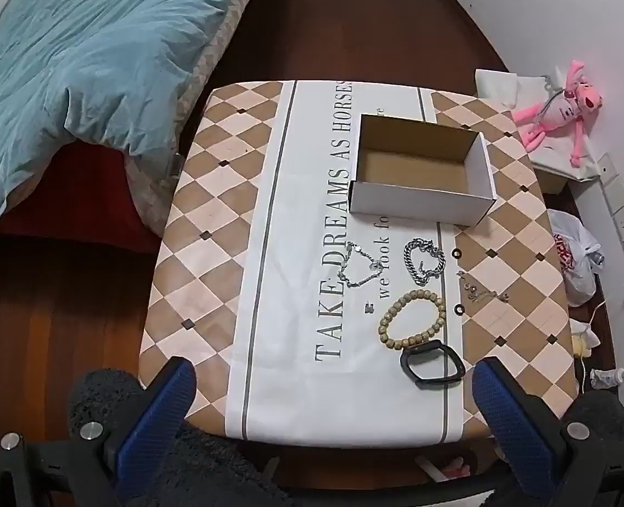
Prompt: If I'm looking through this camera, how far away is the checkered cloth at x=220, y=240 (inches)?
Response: 16.8 in

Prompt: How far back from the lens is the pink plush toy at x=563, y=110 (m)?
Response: 0.730 m

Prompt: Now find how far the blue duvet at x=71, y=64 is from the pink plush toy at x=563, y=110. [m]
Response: 1.197 m

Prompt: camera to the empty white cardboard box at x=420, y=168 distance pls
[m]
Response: 0.462 m

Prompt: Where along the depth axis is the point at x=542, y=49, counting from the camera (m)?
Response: 0.860 m

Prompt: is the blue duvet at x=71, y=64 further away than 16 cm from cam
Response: yep

